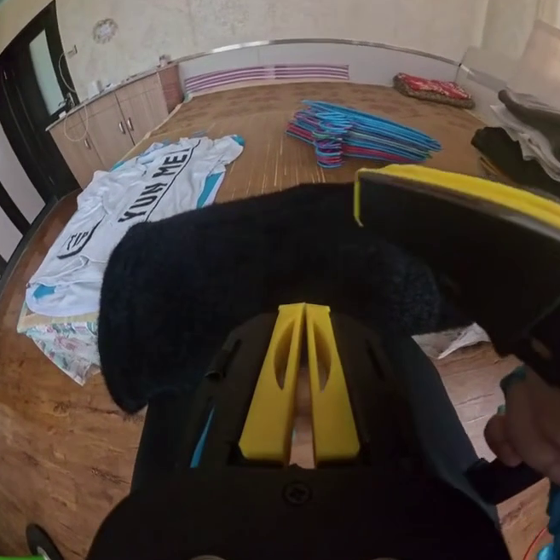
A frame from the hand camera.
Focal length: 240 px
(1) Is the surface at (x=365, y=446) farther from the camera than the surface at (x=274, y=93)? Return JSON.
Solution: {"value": false}
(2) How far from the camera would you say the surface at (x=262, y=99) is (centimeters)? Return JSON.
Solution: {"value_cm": 123.5}
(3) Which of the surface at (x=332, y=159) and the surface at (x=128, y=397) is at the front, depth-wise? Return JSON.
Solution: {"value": "surface at (x=128, y=397)"}
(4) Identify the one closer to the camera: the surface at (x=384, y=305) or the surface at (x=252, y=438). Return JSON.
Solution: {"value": "surface at (x=252, y=438)"}
